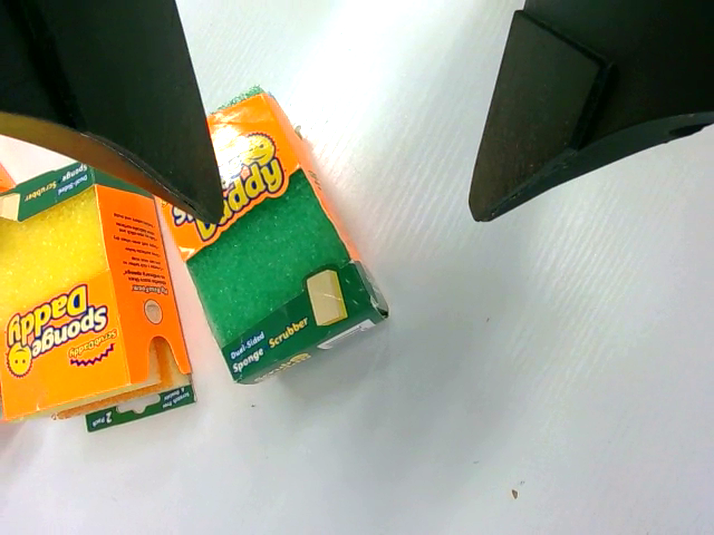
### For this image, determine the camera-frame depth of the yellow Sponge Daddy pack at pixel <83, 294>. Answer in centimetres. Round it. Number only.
20

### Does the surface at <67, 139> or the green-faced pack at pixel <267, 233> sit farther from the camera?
green-faced pack at pixel <267, 233>

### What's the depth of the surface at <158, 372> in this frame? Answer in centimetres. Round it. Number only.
22

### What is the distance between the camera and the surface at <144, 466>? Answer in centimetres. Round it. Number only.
24

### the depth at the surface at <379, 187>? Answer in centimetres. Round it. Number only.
24

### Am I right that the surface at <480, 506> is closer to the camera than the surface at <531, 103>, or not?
nope

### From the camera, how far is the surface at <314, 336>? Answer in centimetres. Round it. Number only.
18

